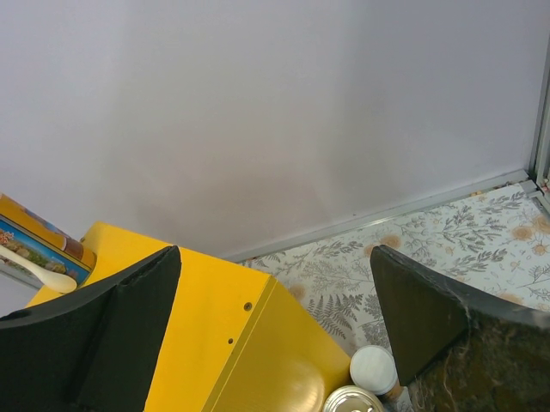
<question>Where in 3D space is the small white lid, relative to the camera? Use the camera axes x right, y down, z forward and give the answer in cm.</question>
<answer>(13.5, 23.1, 47.3)</answer>
